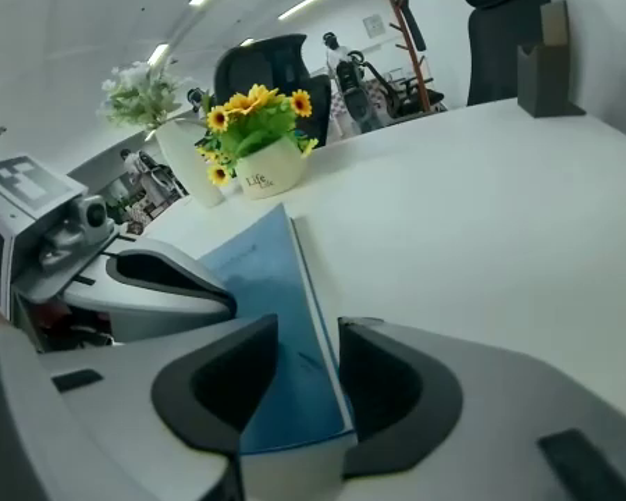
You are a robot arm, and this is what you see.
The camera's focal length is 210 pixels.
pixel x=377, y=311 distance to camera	4.9 in
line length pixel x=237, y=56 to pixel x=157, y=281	21.2 in
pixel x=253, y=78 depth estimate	16.5 in
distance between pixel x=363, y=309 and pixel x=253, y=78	23.3 in
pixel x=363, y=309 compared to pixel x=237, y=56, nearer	pixel x=363, y=309
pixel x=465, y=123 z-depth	9.7 in
